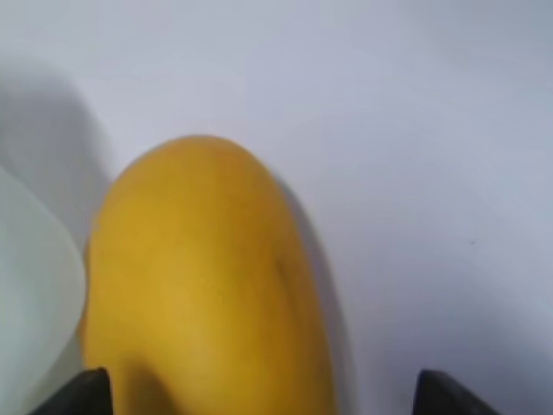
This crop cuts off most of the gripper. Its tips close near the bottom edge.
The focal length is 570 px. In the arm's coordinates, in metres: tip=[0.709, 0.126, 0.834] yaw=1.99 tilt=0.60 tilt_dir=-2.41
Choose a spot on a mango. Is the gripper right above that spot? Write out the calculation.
Mango: pixel (212, 351)
Spot straight below the gripper: (263, 408)
Error right in the picture ≈ -0.011 m
Error up in the picture ≈ 0.012 m
Picture right, in the arm's axes = (cos(yaw), sin(yaw)) = (cos(1.99), sin(1.99)) = (-0.407, 0.913)
Picture up, in the arm's axes = (-sin(yaw), cos(yaw)) = (-0.913, -0.407)
Move = error right × picture right + error up × picture up = -0.011 × (-0.407, 0.913) + 0.012 × (-0.913, -0.407) = (-0.006, -0.015) m
Target = tip + move = (0.709, 0.126) + (-0.006, -0.015) = (0.703, 0.111) m
Distance to move = √((-0.006)² + (-0.015)²) = 0.016 m
Lined up (within 0.02 m)? 0.016 < 0.02, so yes
